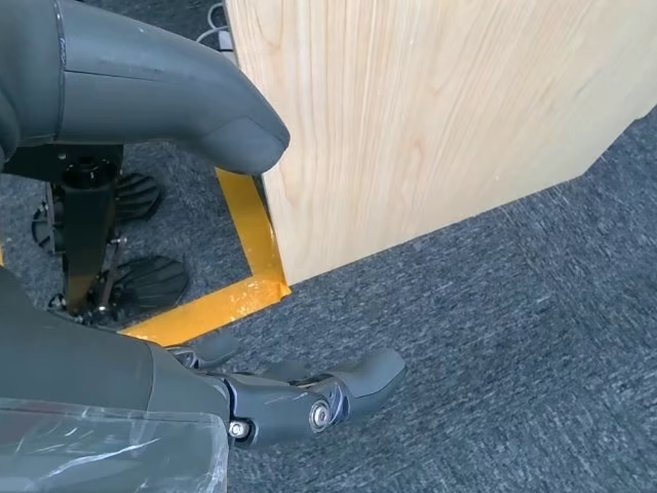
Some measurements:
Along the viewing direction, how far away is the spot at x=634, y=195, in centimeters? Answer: The depth is 91.1 cm.
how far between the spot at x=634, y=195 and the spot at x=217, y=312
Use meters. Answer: About 0.807 m apart.
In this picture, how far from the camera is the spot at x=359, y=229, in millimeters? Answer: That's 716 mm.
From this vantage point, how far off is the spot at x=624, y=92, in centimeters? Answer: I'd estimate 65.6 cm.
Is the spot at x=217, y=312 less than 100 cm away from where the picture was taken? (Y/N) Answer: Y
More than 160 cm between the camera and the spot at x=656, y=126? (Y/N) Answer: N
